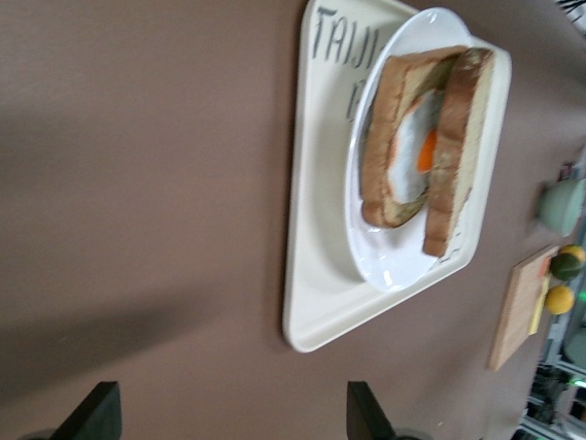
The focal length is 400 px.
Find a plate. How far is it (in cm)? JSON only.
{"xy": [390, 261], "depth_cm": 36.6}
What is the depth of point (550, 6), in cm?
55.9
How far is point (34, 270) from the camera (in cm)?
17.5
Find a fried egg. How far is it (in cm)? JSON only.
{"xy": [411, 159], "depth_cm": 30.2}
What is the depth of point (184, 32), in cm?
19.6
